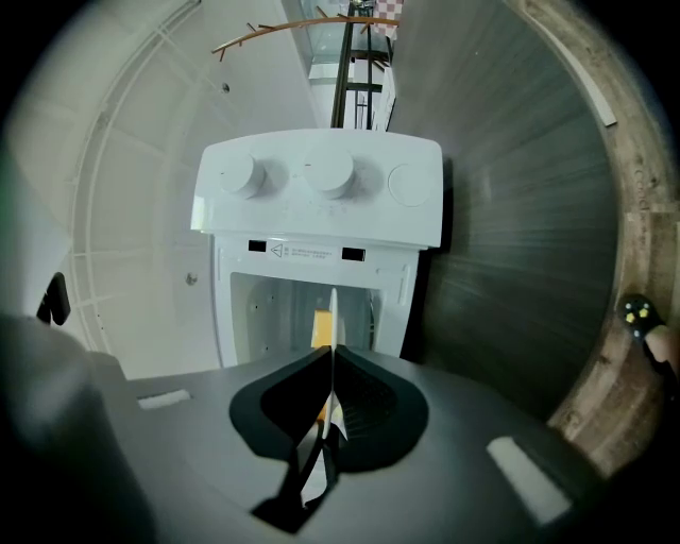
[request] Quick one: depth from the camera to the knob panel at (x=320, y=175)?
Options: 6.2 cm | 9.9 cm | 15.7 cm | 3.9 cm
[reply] 9.9 cm
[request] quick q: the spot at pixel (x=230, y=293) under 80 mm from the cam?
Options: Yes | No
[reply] No
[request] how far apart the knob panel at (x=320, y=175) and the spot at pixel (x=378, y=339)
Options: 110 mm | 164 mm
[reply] 164 mm
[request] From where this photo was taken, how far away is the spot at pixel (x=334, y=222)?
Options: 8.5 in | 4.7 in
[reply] 4.7 in
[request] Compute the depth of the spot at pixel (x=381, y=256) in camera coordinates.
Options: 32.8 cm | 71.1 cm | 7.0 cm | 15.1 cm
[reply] 15.1 cm
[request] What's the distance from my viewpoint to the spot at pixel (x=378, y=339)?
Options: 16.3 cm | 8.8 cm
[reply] 16.3 cm
